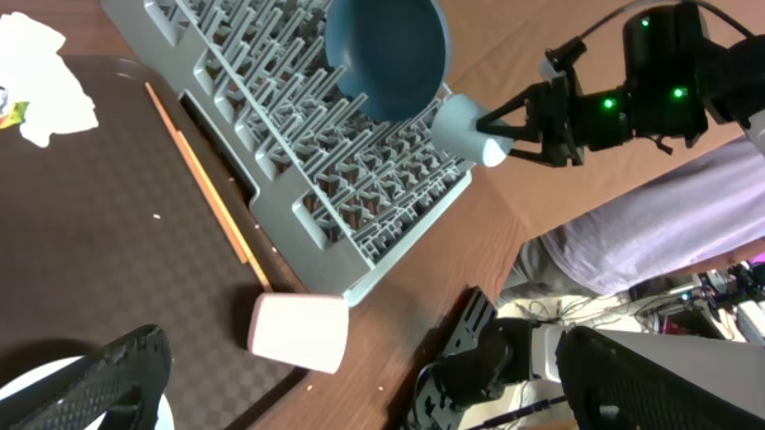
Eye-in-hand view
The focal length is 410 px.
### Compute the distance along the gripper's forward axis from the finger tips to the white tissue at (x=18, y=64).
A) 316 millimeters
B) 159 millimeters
A)

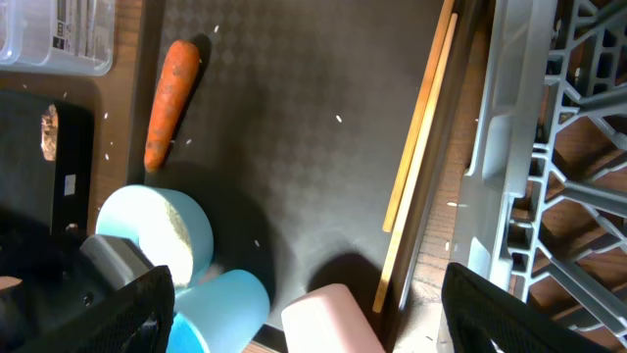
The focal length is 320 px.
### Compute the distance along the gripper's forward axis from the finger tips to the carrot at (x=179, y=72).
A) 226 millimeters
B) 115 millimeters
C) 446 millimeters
A)

